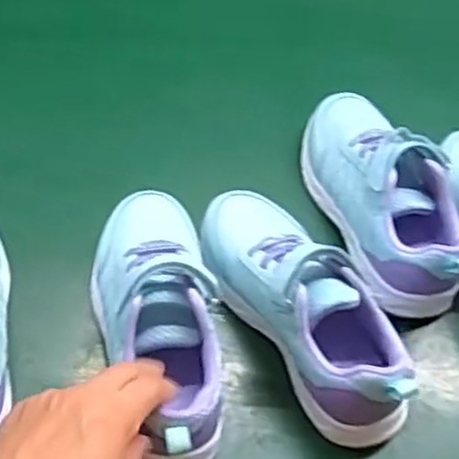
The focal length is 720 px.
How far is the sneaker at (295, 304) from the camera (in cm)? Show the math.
Opposite edges: (225, 192), (398, 431)
Physical size across the view: about 20.5 cm
Size in pixels = sqrt((398 - 225)^2 + (431 - 192)^2) = 295 px
Distance from the camera = focal length * physical size / size in pixels = 720 * 20.5 / 295 = 50.0 cm
